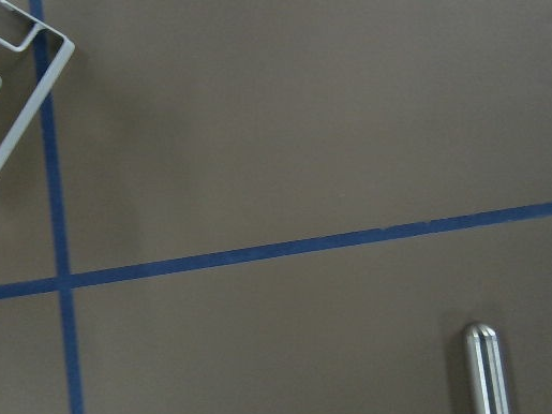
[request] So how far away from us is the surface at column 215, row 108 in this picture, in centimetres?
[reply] 36.8
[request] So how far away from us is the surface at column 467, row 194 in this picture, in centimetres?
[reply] 37.1
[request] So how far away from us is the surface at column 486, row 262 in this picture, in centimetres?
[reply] 37.0
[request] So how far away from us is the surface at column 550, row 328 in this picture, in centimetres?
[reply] 37.0
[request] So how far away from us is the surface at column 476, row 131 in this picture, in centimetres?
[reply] 37.3
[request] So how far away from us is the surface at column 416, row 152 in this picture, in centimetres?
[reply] 37.1
